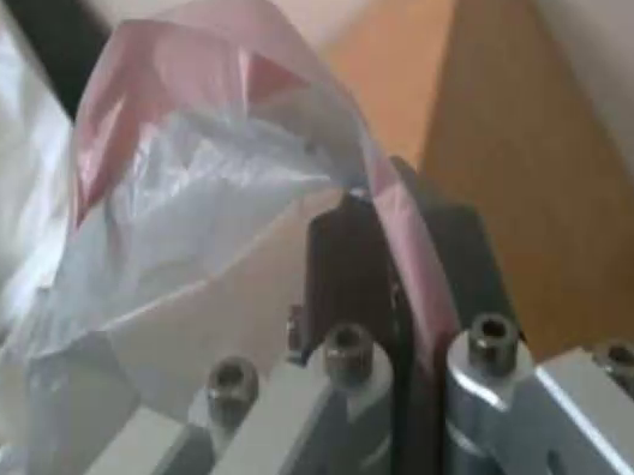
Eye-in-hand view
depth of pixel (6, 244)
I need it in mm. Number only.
720

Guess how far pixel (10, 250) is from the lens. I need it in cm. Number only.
72.0

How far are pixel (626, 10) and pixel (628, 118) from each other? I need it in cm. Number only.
10.5

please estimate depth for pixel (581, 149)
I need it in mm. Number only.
585

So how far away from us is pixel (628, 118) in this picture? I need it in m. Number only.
0.646

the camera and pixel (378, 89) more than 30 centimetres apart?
yes

